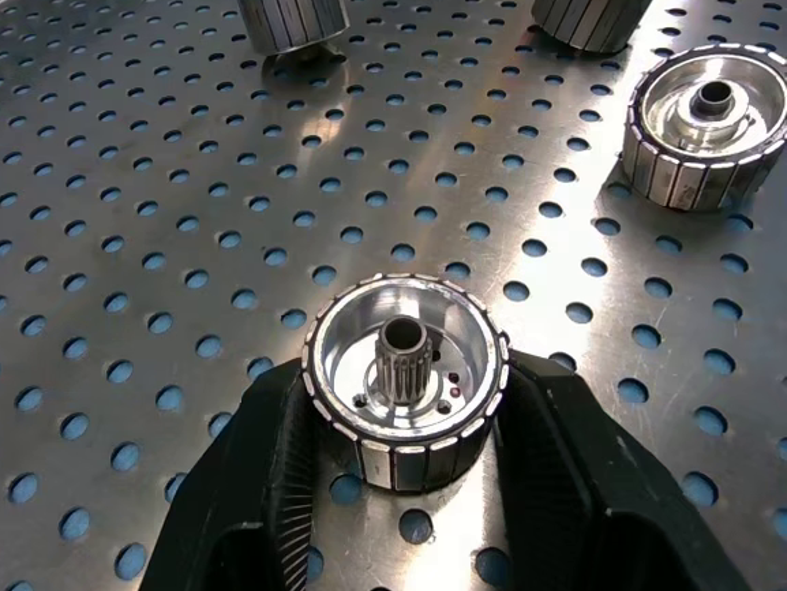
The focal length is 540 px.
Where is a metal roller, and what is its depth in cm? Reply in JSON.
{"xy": [591, 7], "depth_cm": 17.2}
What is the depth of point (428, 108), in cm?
17.4
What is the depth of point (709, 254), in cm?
13.0
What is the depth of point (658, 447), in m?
0.104
